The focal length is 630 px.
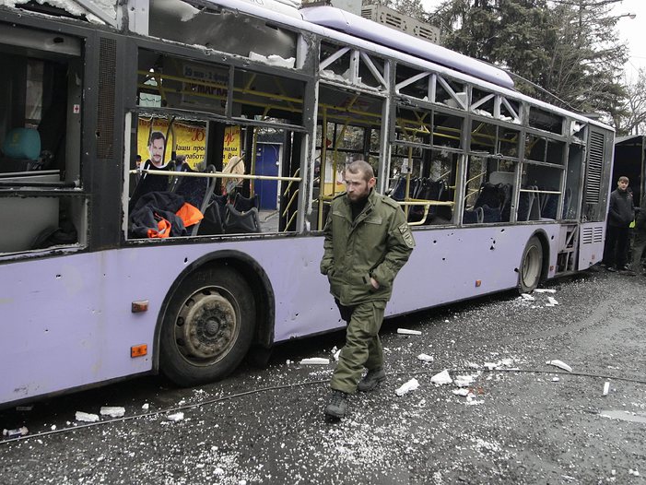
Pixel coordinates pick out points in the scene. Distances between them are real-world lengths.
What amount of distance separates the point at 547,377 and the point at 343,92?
10.8 feet

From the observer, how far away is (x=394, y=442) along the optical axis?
409 cm

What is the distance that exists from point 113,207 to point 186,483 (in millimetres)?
1777

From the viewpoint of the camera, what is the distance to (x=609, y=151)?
11.6 metres

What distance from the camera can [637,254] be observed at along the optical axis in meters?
13.0

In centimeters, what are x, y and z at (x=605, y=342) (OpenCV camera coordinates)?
(321, 113, 711)

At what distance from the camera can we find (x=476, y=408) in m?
4.81

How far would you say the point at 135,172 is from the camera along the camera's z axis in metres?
4.48

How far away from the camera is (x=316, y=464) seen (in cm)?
372

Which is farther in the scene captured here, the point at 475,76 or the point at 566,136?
the point at 566,136

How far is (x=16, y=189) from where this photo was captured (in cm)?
363

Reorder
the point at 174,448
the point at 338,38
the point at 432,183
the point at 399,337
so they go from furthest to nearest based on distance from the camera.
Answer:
the point at 432,183 → the point at 399,337 → the point at 338,38 → the point at 174,448

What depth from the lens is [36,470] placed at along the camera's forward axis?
3444mm

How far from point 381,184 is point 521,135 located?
10.6 ft

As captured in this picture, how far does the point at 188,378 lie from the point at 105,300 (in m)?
1.04

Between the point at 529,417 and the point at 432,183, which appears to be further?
the point at 432,183

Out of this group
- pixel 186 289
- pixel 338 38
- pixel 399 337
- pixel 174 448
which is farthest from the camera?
pixel 399 337

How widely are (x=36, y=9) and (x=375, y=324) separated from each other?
2.94 meters

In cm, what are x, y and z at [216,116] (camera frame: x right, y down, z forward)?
(-78, -92, 458)

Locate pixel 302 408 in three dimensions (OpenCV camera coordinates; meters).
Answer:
(-0.15, 1.21, 4.59)

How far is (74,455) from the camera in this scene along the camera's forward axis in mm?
3655

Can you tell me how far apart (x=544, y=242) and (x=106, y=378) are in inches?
305

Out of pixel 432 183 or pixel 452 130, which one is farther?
pixel 432 183
